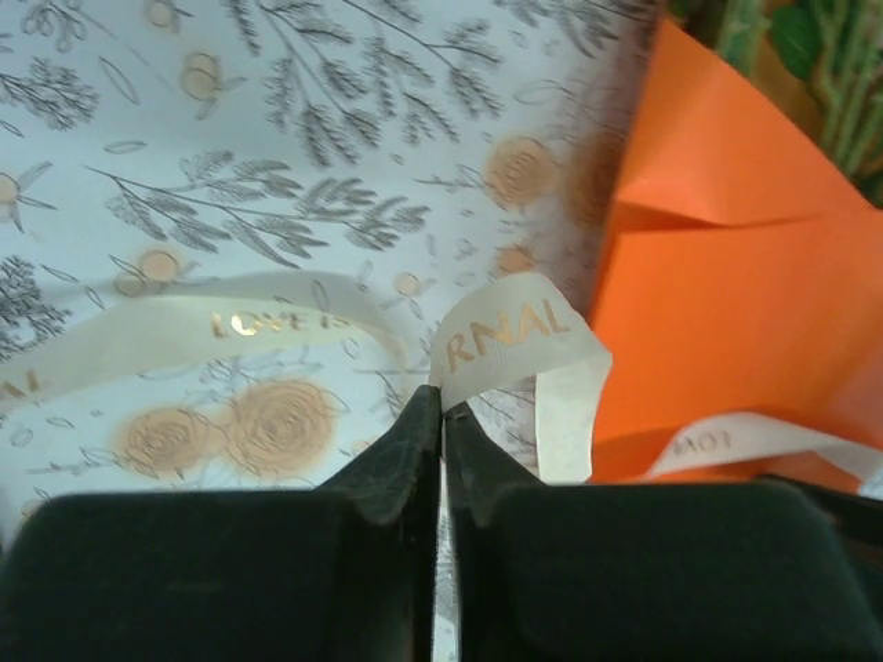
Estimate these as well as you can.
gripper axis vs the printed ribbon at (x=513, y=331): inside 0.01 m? No.
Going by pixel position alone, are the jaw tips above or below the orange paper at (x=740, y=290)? Below.
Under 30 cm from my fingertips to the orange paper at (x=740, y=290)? Yes.
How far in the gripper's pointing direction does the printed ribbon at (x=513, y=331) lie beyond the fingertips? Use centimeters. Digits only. 0.5
